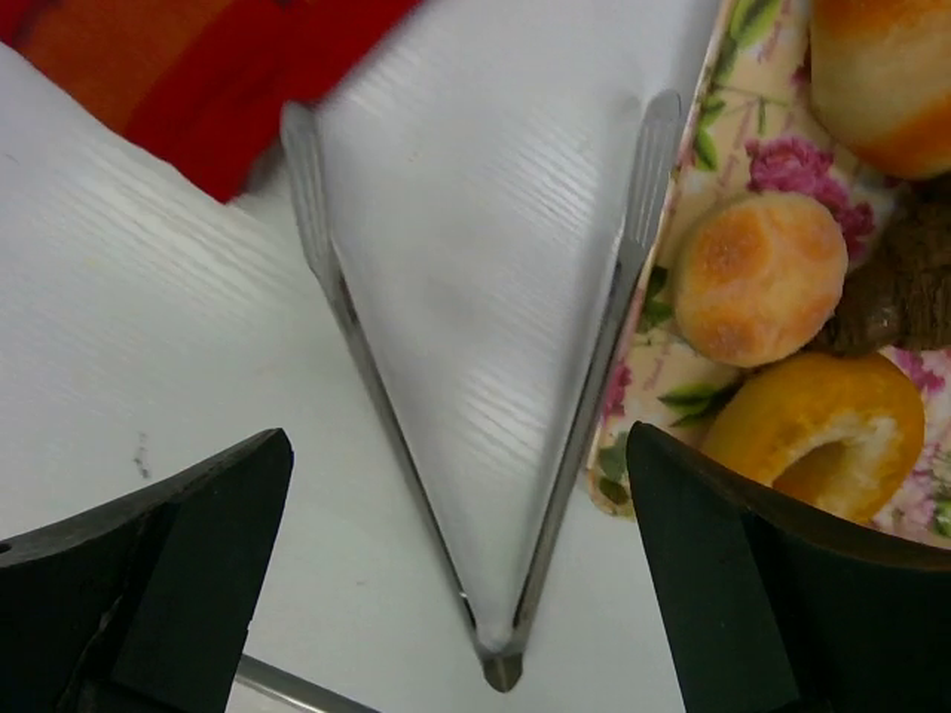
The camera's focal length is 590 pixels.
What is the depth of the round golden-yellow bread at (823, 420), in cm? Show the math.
Physical size ≈ 7.4 cm
Opposite edges: (743, 385), (916, 461)
Size in the image = √((916 - 743)² + (461 - 385)²) = 189 px
Depth = focal length · physical size / size in the image = 590 · 7.4 / 189 = 23.1 cm
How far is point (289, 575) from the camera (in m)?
0.277
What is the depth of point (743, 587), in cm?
8.5
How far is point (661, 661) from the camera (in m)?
0.315
